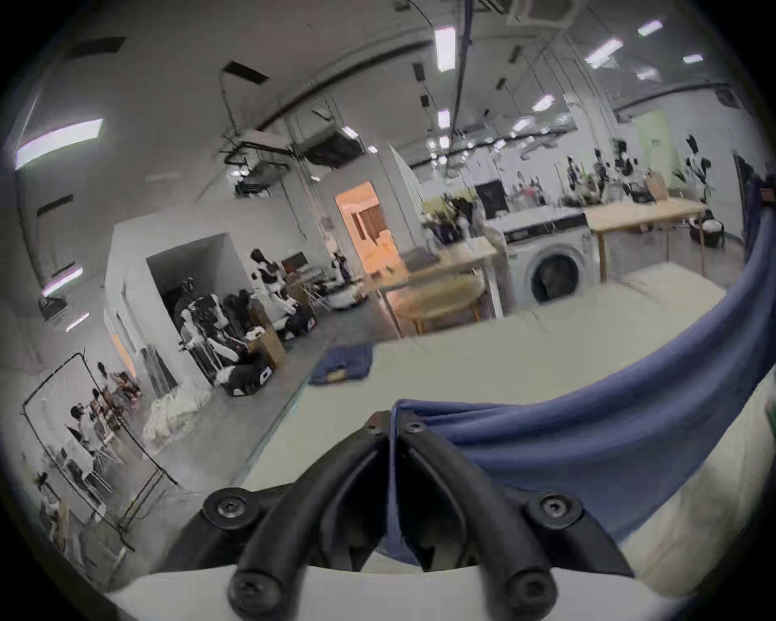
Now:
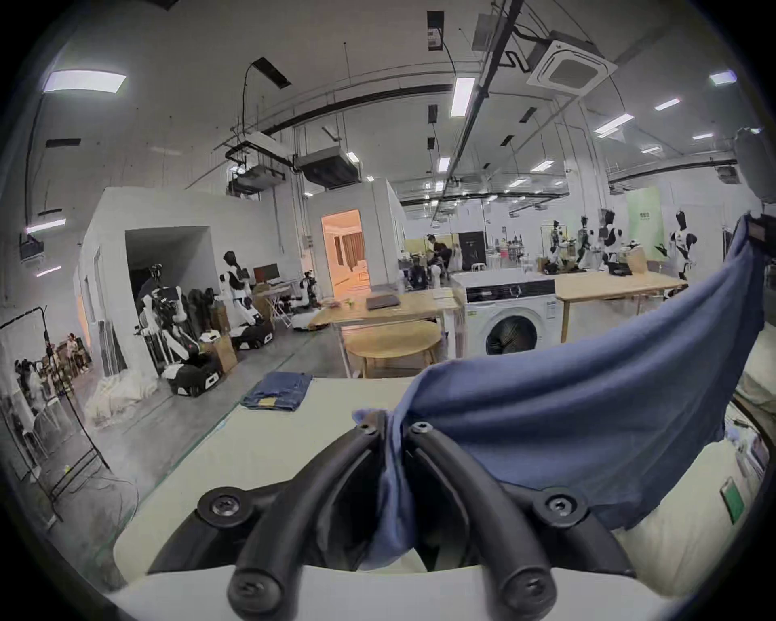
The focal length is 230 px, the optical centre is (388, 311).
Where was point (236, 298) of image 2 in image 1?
[271, 292]
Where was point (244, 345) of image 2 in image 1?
[289, 335]
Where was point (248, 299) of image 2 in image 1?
[284, 290]
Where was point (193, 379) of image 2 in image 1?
[247, 377]
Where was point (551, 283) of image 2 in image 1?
[581, 216]
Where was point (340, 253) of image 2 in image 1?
[360, 229]
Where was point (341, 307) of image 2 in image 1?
[382, 274]
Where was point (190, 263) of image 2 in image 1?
[218, 270]
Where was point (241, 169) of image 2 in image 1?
[244, 170]
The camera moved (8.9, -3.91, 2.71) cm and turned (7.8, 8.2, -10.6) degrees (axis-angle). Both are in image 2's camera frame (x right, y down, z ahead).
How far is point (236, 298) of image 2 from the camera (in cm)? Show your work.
Match in image 1: (271, 292)
Lens distortion: too large to triangulate
Depth ~ 307.8 cm
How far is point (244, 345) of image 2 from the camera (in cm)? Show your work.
Match in image 1: (289, 335)
Lens distortion: too large to triangulate
Depth ~ 311.3 cm
